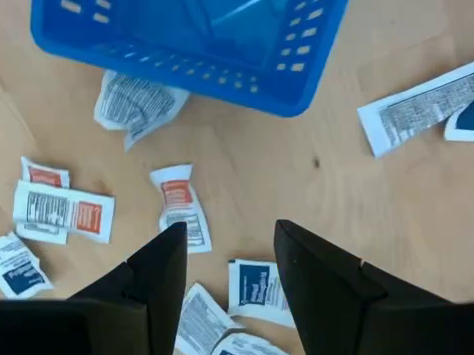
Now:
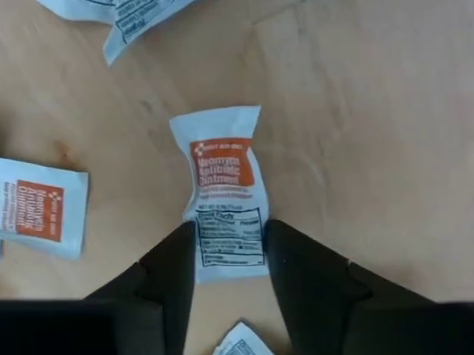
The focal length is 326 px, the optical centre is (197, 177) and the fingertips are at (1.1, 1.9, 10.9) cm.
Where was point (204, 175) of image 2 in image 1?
[168, 198]
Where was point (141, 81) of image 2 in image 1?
[141, 154]
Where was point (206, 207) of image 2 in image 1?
[171, 215]
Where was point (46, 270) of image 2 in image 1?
[90, 249]
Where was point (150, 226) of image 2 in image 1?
[144, 224]
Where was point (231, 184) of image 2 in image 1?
[181, 202]
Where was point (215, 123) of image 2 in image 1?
[171, 173]
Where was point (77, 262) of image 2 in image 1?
[106, 244]
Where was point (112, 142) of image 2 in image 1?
[126, 182]
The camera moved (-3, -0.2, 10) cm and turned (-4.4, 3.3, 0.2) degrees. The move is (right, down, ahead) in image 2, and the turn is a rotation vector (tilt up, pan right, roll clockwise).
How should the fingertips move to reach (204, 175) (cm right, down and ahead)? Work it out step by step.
In image 1: (168, 198)
Lens distortion: small
With the camera's turn undone = (168, 198) rotated by (4.4, -3.3, -0.2) degrees = (149, 173)
Disparity in x = 149 - 204 = -55 px
Pixels from centre = 149 - 197 = -48 px
Depth = (focal length * move right - pixels from centre * move ahead) / disparity = (326 * (-3) - (-48) * 10) / (-55) = (-978 - (-480)) / (-55) = -498 / (-55) = 9.1 cm
Right of the camera = (x - centre x) * depth / focal length = (204 - 197) * 9.1 / 326 = 0.2 cm
Down from the camera = (y - centre y) * depth / focal length = (175 - 177) * 9.1 / 326 = -0.1 cm
Offset = (right, down, depth) - fingertips = (0.2, -0.1, 9.1) - (1.1, 1.9, 10.9) = (-0.9, -2.0, -1.8) cm
Between the fingers? no
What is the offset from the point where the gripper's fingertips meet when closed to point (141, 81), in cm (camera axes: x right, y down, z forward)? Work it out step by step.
In image 1: (141, 154)
Lens distortion: small
With the camera's turn undone = (141, 154) rotated by (4.4, -3.3, -0.2) degrees = (121, 128)
Disparity in y = 128 - 81 = 47 px
Pixels from centre = 128 - 177 = -49 px
Depth = (focal length * move down - pixels from centre * move ahead) / disparity = (326 * (-0.2) - (-49) * 10) / 47 = (-65.2 - (-490)) / 47 = 424.8 / 47 = 9.0 cm
Right of the camera = (x - centre x) * depth / focal length = (141 - 197) * 9.0 / 326 = -1.5 cm
Down from the camera = (y - centre y) * depth / focal length = (81 - 177) * 9.0 / 326 = -2.7 cm
Offset = (right, down, depth) - fingertips = (-1.5, -2.7, 9.0) - (1.1, 1.9, 10.9) = (-2.6, -4.6, -1.9) cm
Between the fingers? no
